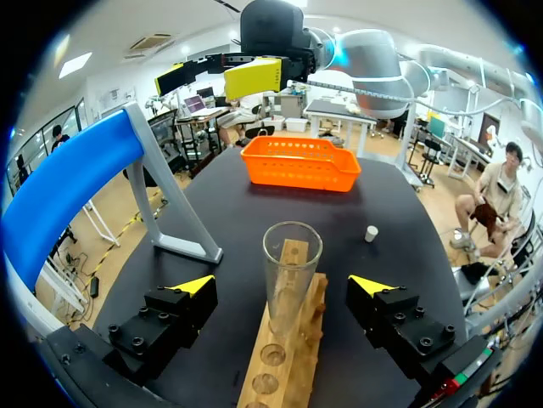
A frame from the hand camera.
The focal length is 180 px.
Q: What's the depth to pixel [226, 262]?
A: 29.2 cm.
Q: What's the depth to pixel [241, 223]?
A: 36.3 cm.
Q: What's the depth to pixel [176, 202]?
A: 21.2 cm.
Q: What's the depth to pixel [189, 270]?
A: 27.4 cm.
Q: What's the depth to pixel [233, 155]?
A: 61.9 cm.
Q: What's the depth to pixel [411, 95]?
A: 21.3 cm.
